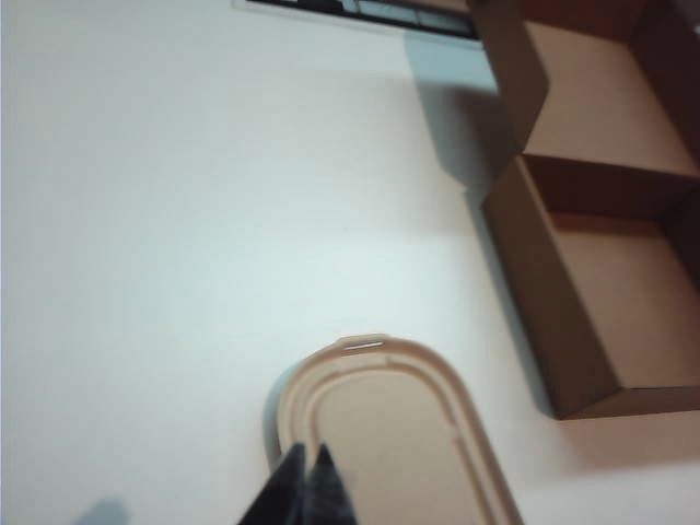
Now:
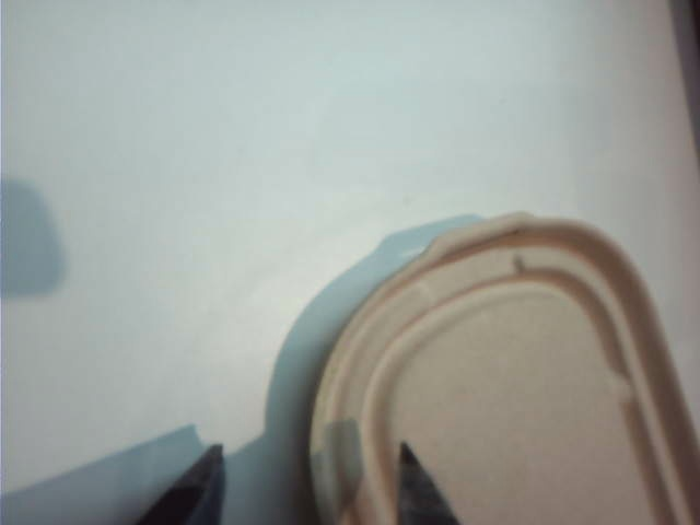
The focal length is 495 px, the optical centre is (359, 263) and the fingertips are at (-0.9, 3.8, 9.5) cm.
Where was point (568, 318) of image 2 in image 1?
[418, 391]
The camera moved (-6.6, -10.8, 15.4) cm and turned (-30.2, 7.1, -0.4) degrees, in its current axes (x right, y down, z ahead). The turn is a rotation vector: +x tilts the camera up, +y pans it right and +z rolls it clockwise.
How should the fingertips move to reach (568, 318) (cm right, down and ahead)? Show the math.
In image 1: (418, 391)
Lens distortion: small
With the camera's turn undone = (418, 391) rotated by (30.2, -7.1, 0.4) degrees = (355, 124)
Disparity in x = 355 - 568 = -213 px
Pixels from centre = 355 - 359 = -4 px
Depth = (focal length * move right - pixels from centre * move ahead) / disparity = (495 * (-6.6) - (-4) * 15.4) / (-213) = (-3267 - (-61.6)) / (-213) = -3205.4 / (-213) = 15.0 cm
Right of the camera = (x - centre x) * depth / focal length = (568 - 359) * 15.0 / 495 = 6.3 cm
Down from the camera = (y - centre y) * depth / focal length = (318 - 263) * 15.0 / 495 = 1.7 cm
Offset = (right, down, depth) - fingertips = (6.3, 1.7, 15.0) - (-0.9, 3.8, 9.5) = (7.2, -2.1, 5.5) cm
Between the fingers? no
